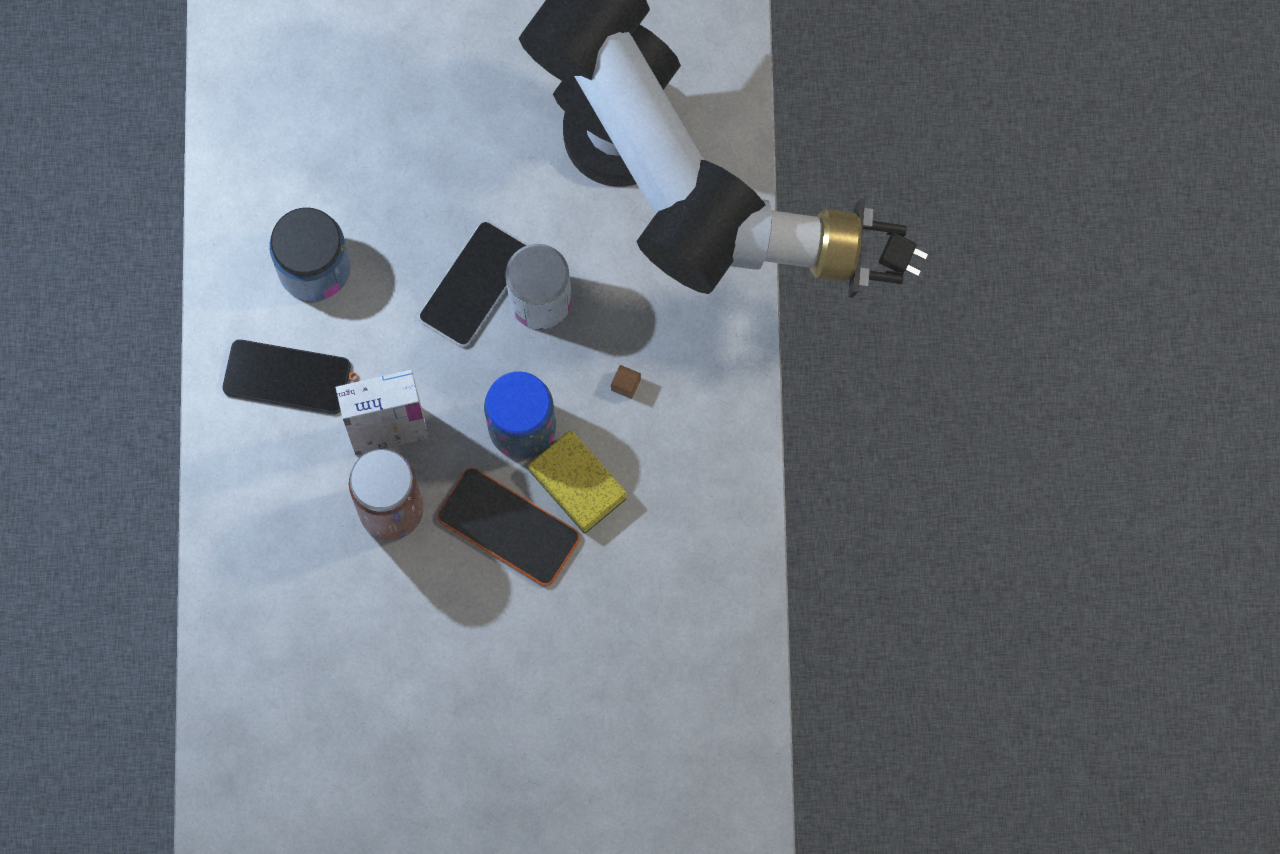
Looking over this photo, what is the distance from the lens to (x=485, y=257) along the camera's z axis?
4263 mm

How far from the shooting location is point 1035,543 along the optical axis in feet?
16.004

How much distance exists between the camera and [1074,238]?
4989mm

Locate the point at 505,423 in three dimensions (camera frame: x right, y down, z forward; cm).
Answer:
(-15.4, -0.4, 410.2)

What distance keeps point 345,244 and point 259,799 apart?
65.5cm

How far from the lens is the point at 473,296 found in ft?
13.945

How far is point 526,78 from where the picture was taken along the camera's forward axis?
4.329m

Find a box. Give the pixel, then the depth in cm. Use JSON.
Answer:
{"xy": [382, 412], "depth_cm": 406.2}

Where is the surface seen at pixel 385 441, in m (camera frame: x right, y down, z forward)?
(-0.298, 0.017, 4.182)

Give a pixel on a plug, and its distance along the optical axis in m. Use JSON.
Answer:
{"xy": [900, 254], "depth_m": 4.030}

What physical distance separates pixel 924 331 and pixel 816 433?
0.210 meters

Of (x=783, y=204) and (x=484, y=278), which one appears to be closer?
(x=484, y=278)

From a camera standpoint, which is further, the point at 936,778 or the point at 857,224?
the point at 936,778

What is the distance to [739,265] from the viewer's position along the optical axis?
13.117 ft

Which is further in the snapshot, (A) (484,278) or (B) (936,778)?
(B) (936,778)

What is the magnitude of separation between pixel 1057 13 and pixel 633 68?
4.135ft

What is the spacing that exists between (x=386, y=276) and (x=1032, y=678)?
1132 millimetres

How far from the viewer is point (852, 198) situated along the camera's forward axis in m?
5.008

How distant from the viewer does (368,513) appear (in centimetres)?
406.3
